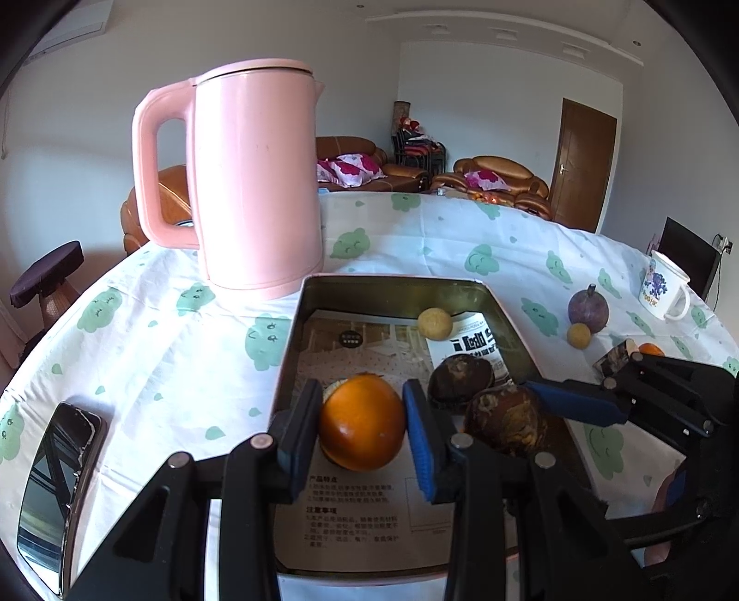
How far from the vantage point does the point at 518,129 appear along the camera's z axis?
115.91 inches

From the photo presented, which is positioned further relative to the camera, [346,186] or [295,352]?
[346,186]

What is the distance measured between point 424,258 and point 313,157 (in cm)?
18.8

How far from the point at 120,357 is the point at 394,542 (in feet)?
0.85

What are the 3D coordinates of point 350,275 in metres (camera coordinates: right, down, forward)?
(-0.009, -0.032, 0.220)

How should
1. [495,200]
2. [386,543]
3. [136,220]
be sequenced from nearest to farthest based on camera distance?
[386,543] < [136,220] < [495,200]

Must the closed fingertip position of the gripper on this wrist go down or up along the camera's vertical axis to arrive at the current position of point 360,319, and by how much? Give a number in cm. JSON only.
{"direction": "up", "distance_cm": 3.2}

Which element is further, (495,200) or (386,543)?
(495,200)

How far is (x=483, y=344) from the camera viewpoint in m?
0.21

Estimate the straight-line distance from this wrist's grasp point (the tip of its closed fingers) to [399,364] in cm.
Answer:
8.1

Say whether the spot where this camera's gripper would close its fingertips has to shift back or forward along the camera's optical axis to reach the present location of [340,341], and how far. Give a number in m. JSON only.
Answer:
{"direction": "forward", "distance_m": 0.091}

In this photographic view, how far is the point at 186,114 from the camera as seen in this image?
0.16 metres

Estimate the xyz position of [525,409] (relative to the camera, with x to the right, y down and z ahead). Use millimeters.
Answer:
(68, 39, 98)

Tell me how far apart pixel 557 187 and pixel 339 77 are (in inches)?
132.50

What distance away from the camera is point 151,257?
11.16 inches

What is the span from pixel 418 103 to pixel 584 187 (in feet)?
9.45

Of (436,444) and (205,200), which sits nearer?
(436,444)

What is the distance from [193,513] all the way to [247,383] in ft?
0.45

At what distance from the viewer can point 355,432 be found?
94 mm

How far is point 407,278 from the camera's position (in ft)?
0.73

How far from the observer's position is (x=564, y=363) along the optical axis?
20.8 cm

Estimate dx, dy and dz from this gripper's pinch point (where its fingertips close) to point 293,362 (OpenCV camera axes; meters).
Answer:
(-0.043, -0.006, 0.042)

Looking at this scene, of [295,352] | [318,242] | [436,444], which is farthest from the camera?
[318,242]

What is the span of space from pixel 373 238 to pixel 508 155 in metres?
4.23

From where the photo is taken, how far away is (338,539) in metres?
0.11

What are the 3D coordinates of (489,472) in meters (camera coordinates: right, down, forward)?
(0.035, 0.042, 0.063)

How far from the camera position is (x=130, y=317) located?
22.1 cm
